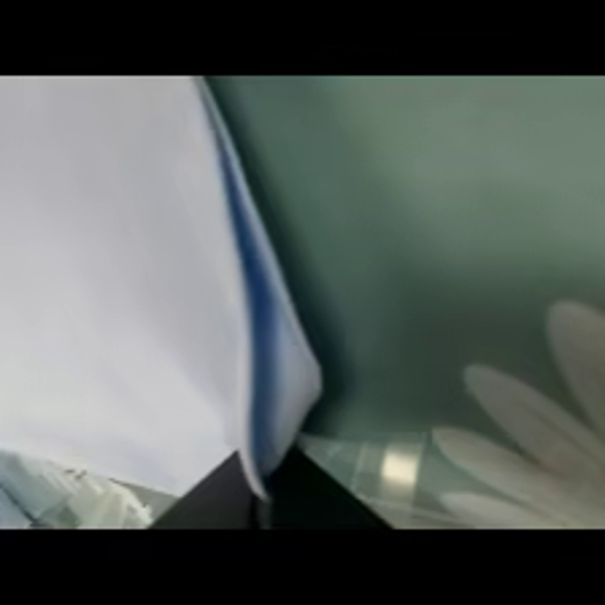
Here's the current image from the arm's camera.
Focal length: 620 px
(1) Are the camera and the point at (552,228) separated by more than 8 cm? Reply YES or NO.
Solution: YES.
